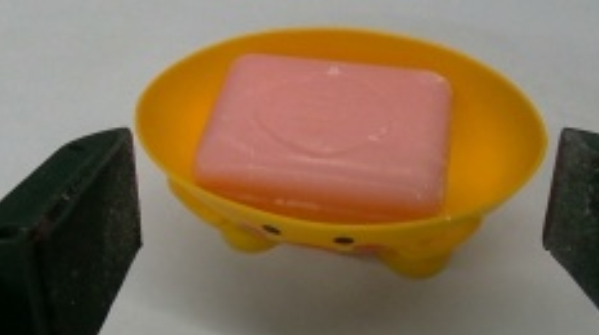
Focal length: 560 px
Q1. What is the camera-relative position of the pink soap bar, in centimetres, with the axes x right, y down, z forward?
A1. (1.0, -0.2, 17.0)

